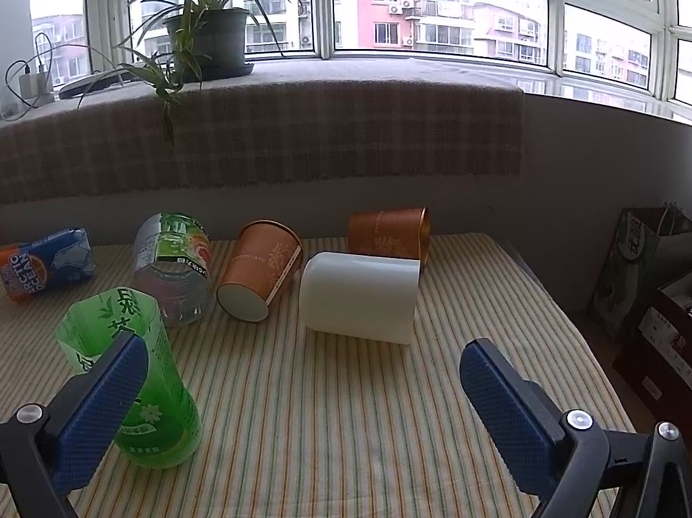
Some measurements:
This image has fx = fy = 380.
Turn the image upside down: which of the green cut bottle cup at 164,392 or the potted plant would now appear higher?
the green cut bottle cup
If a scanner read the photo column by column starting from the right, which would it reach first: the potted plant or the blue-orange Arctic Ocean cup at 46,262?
the potted plant
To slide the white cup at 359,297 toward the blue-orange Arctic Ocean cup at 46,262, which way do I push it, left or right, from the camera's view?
left
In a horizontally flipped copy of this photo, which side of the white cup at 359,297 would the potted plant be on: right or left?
right
